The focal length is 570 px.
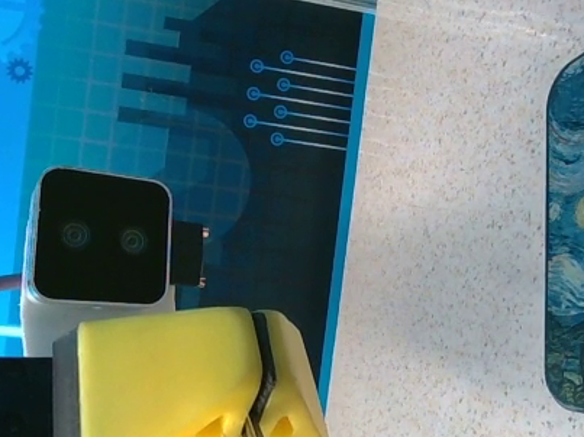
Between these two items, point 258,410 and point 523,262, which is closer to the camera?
point 258,410

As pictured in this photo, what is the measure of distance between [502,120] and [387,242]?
203 mm

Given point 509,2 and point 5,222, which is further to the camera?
point 5,222

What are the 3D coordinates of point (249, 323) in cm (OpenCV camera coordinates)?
(-0.7, 1.8, 9.8)

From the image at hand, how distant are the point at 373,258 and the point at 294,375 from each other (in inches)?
20.44

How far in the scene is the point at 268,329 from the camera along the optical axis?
9.8 centimetres

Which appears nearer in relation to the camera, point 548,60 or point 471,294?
point 548,60

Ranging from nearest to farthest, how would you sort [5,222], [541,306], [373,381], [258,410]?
[258,410]
[541,306]
[373,381]
[5,222]

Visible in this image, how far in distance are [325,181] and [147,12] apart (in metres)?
0.319

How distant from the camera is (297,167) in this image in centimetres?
77.9

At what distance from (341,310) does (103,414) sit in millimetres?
607

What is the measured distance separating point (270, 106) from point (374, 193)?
221 millimetres

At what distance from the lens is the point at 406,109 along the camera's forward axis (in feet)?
1.896

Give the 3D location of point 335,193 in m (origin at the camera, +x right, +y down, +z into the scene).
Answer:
(0.059, -0.034, 0.790)

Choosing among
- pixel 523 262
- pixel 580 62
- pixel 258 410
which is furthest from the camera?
pixel 523 262

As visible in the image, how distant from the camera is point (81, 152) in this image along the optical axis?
719 mm

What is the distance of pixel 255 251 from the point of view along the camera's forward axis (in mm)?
765

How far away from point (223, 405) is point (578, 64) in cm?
19.2

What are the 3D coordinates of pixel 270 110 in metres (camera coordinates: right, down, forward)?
(-0.030, -0.143, 0.772)

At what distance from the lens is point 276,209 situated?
0.772 m

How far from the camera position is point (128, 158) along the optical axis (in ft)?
2.399

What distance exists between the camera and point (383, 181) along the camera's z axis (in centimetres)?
61.2

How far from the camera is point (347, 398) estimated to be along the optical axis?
0.628 metres
